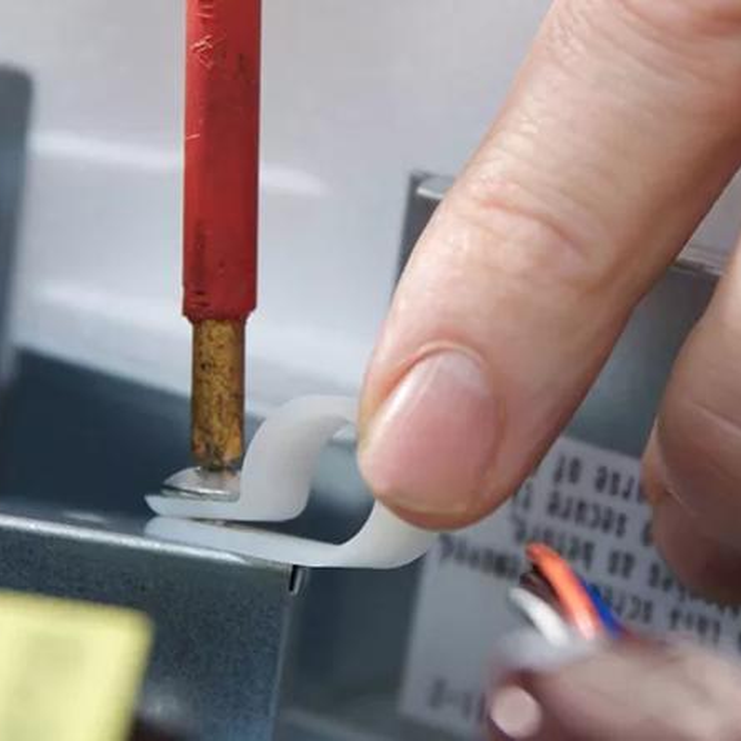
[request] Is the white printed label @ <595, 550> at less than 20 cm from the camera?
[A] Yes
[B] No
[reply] [B] No
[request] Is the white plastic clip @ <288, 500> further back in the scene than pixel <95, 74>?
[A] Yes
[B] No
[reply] [B] No
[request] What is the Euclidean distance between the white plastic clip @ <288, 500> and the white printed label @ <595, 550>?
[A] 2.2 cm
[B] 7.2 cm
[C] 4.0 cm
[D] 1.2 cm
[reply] [C] 4.0 cm
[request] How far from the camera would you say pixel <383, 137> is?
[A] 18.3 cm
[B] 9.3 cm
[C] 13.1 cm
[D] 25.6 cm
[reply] [D] 25.6 cm
